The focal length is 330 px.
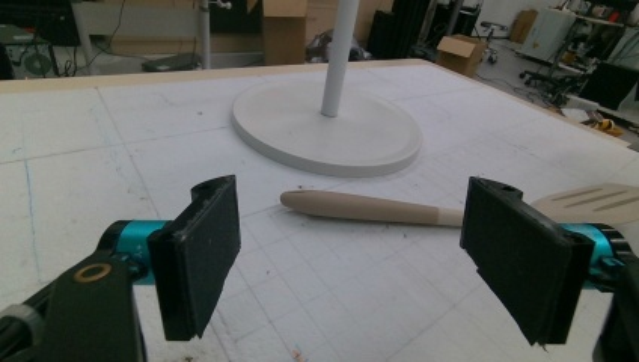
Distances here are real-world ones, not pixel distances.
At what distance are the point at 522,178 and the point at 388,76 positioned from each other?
1.006ft

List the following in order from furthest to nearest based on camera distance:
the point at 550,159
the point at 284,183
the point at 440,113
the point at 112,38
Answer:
the point at 112,38 → the point at 440,113 → the point at 550,159 → the point at 284,183

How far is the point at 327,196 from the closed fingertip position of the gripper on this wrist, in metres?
0.119

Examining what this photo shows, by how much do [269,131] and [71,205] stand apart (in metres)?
0.164

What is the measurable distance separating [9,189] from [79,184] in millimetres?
38

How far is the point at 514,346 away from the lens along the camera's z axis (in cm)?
17.9

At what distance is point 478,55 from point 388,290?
3.190 meters

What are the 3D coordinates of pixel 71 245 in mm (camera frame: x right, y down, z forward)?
(-143, 37, 186)

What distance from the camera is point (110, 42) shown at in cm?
220.1

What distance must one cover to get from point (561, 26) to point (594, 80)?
1.091 m

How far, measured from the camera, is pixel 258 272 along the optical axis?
0.192m

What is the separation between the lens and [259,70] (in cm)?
48.8

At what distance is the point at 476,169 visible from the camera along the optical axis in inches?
13.38

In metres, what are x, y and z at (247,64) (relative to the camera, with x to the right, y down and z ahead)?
(-0.539, -0.877, 2.448)

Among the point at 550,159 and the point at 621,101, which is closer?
the point at 550,159

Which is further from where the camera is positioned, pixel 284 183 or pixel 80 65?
pixel 80 65

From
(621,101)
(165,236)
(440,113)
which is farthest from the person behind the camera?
(621,101)

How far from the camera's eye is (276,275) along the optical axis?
19.2 centimetres

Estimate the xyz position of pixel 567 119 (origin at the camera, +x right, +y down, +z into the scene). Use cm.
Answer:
(40.9, -10.1, 53.6)

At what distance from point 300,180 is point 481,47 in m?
3.105

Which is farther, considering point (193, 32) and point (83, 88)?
point (193, 32)

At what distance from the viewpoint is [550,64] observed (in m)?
3.700

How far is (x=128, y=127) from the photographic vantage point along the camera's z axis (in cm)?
30.0

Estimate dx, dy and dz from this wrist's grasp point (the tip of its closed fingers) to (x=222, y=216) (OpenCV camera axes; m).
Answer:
(-0.036, 0.002, -0.026)

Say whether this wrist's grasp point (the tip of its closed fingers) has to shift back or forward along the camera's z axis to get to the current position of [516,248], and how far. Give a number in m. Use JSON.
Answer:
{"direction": "back", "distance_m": 0.036}

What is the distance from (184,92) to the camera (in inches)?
14.97

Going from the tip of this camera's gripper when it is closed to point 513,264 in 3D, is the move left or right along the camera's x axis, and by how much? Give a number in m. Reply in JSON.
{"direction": "right", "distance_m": 0.037}
